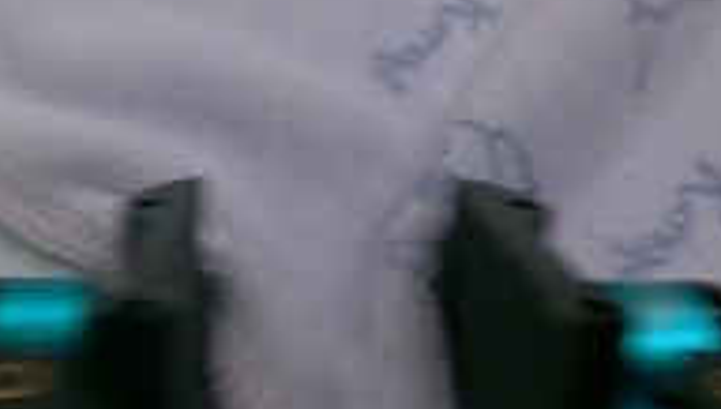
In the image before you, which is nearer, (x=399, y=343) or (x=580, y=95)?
(x=399, y=343)

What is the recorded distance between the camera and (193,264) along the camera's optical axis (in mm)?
81

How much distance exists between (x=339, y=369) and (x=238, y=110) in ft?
0.123

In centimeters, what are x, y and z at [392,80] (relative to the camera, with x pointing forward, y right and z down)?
(11.9, 0.4, -1.8)

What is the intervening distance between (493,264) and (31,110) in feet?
0.201

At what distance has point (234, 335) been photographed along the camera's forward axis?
0.089m

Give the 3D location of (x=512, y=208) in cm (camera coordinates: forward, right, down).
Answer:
(9.4, 1.6, 0.0)

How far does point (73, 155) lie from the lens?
0.097 meters

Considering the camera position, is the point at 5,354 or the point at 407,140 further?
the point at 407,140

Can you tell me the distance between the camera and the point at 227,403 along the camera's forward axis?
8.6 centimetres

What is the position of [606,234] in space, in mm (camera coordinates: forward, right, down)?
(107, 30, 4)

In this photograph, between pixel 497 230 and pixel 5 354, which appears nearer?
pixel 5 354

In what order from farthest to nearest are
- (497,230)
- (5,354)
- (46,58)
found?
(46,58)
(497,230)
(5,354)

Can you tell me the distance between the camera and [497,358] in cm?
8.5

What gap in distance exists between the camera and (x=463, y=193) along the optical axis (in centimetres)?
9.8

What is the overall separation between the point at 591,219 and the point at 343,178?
0.104ft

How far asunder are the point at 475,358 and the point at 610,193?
0.034 metres

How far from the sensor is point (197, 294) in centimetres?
7.9

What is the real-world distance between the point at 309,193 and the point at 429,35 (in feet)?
0.127

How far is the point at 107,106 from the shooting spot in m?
0.106

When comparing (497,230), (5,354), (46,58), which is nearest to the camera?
(5,354)

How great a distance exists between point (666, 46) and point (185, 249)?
8.4cm

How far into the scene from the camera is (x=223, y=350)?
8.8 cm
